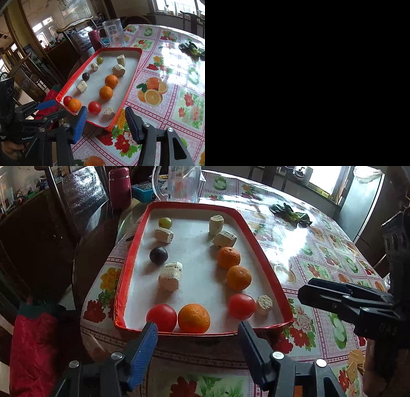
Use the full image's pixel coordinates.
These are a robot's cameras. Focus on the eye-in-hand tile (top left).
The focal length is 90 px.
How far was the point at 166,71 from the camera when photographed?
211mm

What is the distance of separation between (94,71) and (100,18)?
1455mm

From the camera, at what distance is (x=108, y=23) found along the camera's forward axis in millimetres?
299

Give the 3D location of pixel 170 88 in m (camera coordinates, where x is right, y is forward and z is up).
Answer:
(0.176, 0.174, -0.011)

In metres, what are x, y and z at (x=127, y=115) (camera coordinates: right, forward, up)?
(0.030, 0.097, -0.040)

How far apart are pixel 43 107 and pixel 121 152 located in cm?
20.7

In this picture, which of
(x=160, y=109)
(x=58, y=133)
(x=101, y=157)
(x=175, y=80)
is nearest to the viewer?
(x=58, y=133)

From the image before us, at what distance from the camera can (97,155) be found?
0.13m

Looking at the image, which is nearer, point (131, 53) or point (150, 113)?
point (150, 113)

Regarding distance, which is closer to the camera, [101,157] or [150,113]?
[101,157]

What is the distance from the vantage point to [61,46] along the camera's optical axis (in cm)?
99.5

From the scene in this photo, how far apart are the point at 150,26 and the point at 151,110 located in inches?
19.42

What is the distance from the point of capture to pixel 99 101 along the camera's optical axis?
0.22 meters

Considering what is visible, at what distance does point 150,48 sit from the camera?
31.9 centimetres

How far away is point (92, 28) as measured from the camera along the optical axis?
825 millimetres

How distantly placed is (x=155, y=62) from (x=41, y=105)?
0.37m

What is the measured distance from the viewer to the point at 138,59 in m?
0.29
